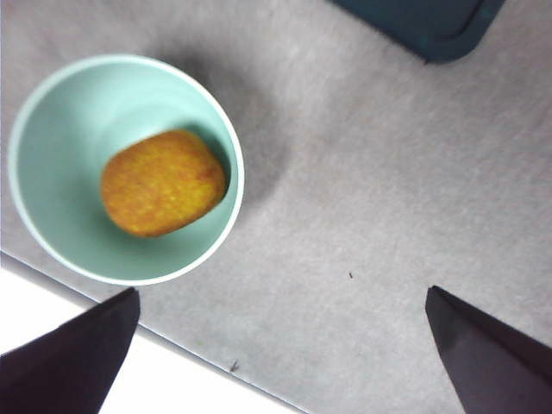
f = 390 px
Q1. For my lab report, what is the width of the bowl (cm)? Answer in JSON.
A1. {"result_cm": 12.3}

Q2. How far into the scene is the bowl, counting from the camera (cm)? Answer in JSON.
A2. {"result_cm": 21.8}

